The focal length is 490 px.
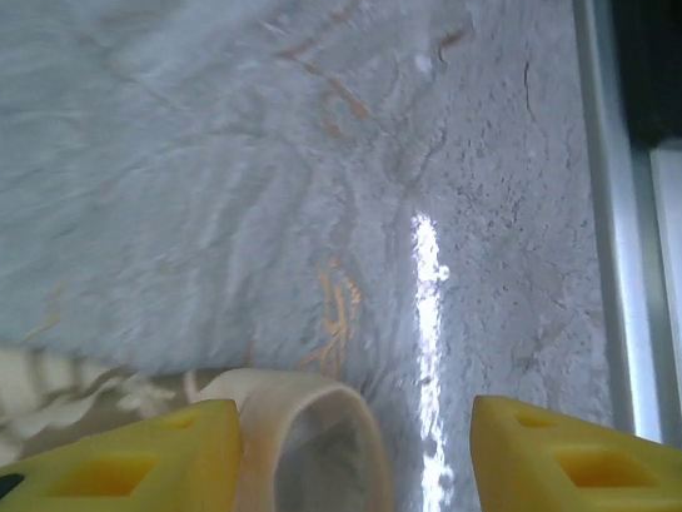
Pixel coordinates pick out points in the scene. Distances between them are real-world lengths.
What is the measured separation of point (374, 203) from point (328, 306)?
31mm

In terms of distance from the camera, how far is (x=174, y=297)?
121 millimetres

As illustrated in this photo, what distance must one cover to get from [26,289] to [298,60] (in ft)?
0.298

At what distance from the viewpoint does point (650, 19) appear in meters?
0.154

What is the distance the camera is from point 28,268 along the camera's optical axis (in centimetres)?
11.6

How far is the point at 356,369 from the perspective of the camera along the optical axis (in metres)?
0.126

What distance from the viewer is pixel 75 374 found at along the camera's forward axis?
4.44 inches

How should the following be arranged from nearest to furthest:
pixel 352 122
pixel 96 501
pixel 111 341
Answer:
1. pixel 96 501
2. pixel 111 341
3. pixel 352 122

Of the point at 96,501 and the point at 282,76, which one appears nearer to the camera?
the point at 96,501

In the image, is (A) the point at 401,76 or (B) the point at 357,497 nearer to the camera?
(B) the point at 357,497

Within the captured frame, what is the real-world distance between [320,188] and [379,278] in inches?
1.14

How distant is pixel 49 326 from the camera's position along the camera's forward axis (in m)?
0.115

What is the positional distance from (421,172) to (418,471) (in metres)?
0.079

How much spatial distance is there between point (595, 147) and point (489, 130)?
3.6 cm

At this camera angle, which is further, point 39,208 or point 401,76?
point 401,76

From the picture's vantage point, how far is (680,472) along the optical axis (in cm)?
6.3

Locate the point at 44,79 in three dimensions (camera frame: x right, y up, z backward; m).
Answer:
(-0.076, 0.045, -0.123)

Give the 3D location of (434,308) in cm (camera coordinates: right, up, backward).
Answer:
(2.5, -1.4, -13.3)

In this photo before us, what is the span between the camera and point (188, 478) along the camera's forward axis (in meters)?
0.069

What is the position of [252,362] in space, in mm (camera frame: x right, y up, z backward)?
(-22, -26, -122)

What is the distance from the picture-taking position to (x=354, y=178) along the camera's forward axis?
0.135 metres

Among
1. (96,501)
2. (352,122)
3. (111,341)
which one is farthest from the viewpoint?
(352,122)

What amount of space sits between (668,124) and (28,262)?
0.184 m
